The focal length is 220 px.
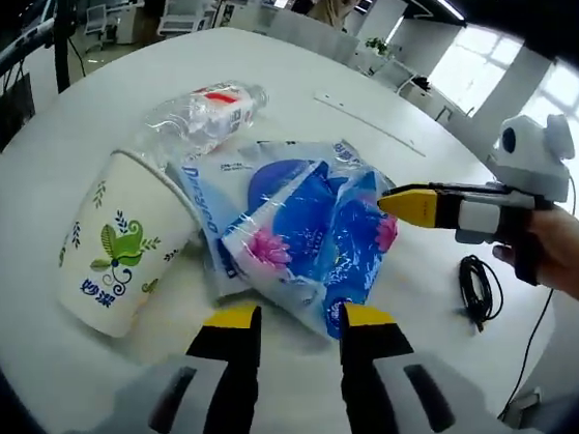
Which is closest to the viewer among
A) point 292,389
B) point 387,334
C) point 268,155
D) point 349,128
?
point 387,334

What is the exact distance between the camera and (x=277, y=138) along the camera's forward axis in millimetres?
248

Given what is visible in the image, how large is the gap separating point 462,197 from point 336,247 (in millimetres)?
108

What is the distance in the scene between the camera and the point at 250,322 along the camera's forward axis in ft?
0.292

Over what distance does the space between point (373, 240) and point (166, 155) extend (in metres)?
0.182

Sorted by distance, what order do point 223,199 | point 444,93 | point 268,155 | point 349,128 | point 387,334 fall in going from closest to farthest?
point 387,334 → point 223,199 → point 268,155 → point 349,128 → point 444,93

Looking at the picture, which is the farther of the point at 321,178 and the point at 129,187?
the point at 321,178

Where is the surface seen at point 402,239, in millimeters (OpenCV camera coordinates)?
(128, 27, 223)

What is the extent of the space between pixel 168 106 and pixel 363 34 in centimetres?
597.1

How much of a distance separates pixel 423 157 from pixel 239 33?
806 mm

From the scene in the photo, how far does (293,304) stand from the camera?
0.122 m

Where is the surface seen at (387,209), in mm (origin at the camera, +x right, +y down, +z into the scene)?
(82, -6, 169)

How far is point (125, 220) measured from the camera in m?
0.077

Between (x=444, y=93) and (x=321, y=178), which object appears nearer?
(x=321, y=178)

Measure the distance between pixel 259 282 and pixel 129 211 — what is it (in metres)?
0.081

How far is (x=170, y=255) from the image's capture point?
0.100m

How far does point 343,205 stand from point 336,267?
5.2cm

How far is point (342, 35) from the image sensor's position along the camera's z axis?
773 millimetres

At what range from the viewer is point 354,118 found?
0.378 metres

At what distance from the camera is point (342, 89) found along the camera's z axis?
0.479 meters

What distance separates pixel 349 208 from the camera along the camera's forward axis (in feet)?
0.551

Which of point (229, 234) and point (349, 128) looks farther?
point (349, 128)

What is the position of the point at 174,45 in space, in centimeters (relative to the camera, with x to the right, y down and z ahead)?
(-30.8, -43.9, 37.2)
